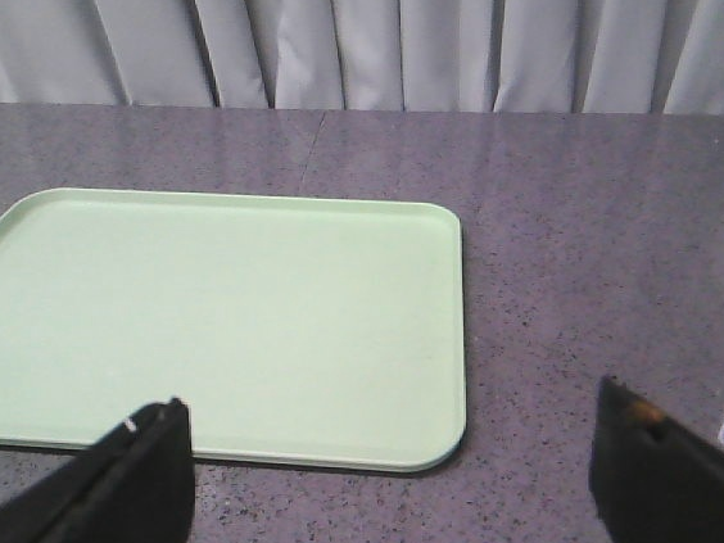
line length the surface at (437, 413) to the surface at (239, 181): 13.1 in
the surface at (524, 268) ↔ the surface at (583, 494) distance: 7.7 in
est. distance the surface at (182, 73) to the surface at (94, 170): 6.9 in
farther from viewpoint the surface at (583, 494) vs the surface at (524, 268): the surface at (524, 268)
